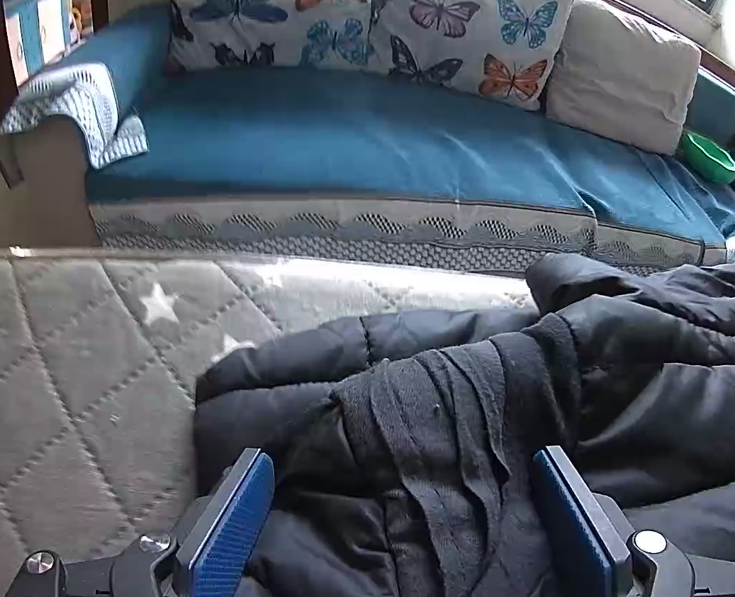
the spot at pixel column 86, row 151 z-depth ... 27.0 inches
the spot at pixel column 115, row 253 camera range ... 8.9 inches
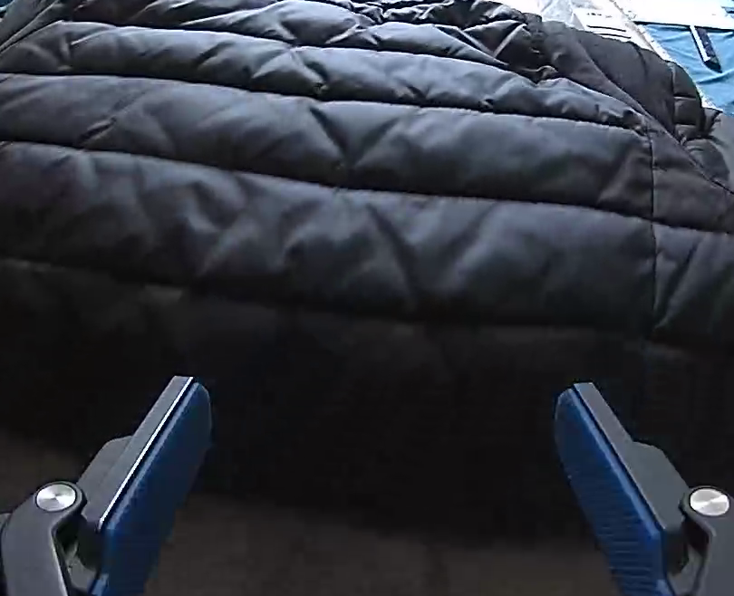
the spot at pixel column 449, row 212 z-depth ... 6.0 inches
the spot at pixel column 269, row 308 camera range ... 5.5 inches
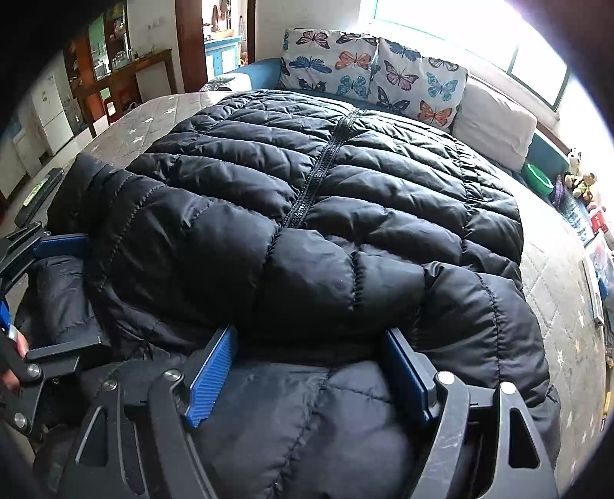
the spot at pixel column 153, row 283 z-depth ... 4.1 inches
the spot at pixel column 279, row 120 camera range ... 9.5 inches
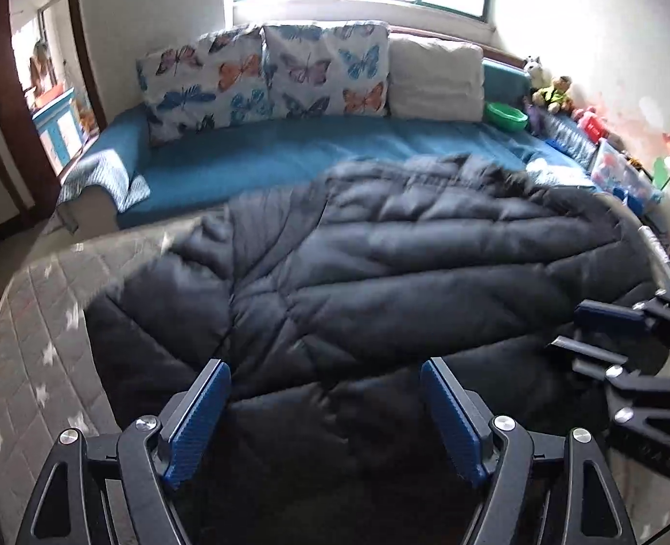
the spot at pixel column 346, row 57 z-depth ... 41.9 inches
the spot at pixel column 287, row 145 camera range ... 41.8 inches
